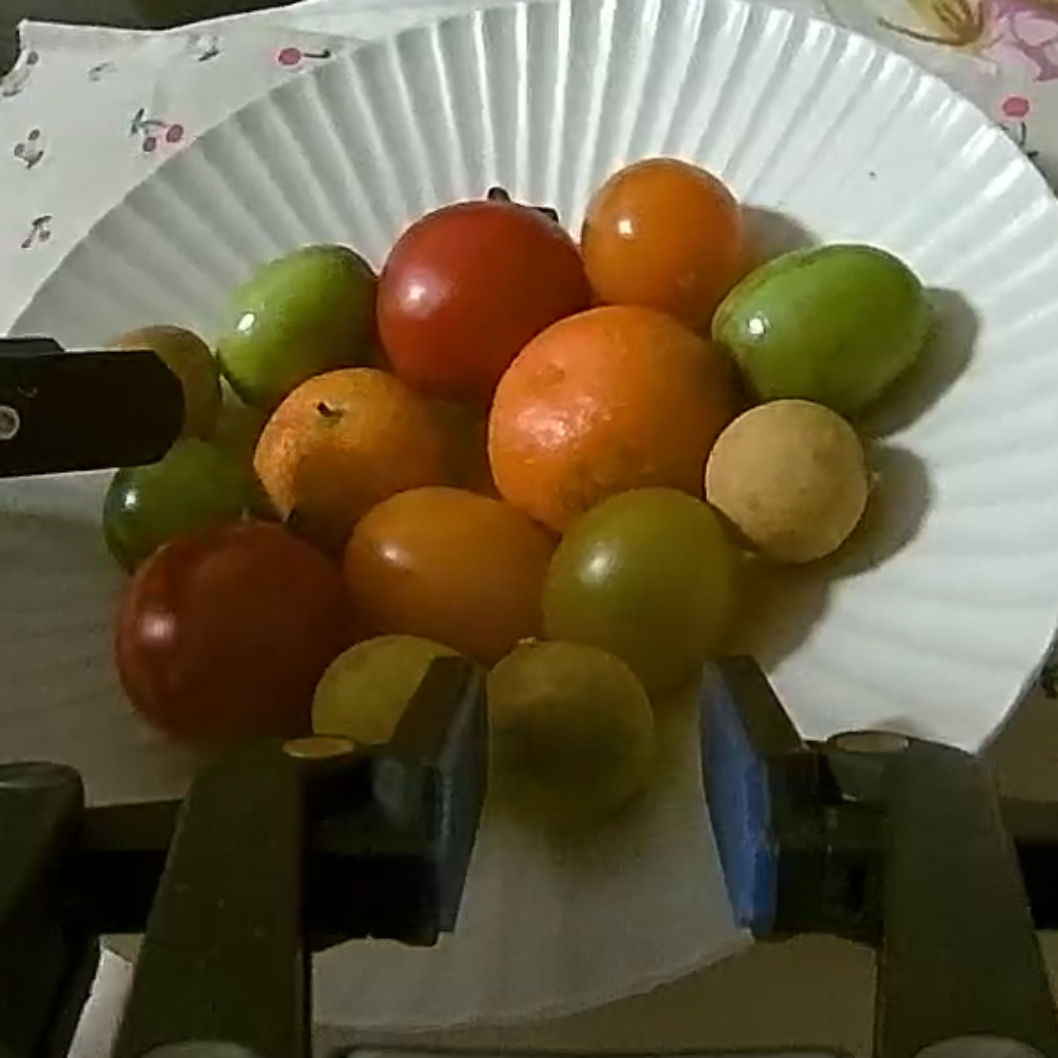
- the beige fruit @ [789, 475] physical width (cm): 2.4
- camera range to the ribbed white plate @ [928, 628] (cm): 18.1
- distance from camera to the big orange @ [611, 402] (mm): 209
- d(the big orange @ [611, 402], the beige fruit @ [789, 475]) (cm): 3.2
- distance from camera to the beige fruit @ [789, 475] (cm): 19.3
